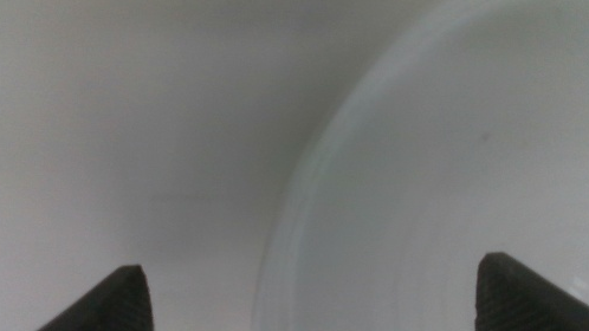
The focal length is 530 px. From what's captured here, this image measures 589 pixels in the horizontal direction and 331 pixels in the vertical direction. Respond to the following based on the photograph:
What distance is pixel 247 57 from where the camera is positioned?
0.13m

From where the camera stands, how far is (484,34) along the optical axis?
14.0 centimetres

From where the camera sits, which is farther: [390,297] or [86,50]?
[390,297]

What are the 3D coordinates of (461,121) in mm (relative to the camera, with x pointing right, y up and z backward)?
(45, 12, -145)

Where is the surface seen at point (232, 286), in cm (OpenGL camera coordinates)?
(-1.6, -3.2, -14.3)

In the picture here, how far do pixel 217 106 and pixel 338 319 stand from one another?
0.07 meters

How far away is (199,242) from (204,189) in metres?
0.01

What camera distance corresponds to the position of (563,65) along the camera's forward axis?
0.15m

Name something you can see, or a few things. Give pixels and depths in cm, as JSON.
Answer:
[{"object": "white bowl", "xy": [477, 189], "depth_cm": 15.0}]

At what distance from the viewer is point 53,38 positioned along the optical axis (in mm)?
127

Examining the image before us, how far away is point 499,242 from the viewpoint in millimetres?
154

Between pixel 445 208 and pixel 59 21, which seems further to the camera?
pixel 445 208

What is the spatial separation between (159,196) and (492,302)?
0.08m

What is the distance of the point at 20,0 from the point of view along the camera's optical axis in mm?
125

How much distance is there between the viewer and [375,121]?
139 mm

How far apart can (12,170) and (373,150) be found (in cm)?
8.9

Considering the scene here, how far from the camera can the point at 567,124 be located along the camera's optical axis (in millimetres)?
151
